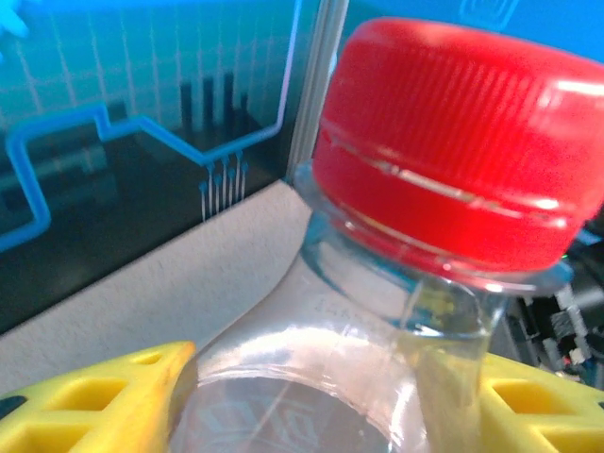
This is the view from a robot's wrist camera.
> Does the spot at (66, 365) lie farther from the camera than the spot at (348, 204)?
yes
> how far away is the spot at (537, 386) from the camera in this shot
6.6 cm
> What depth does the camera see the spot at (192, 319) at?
59.0 cm
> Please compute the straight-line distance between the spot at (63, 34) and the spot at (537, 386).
49.4 cm
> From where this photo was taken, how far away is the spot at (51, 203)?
47.6 cm
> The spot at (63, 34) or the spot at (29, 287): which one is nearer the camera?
the spot at (63, 34)
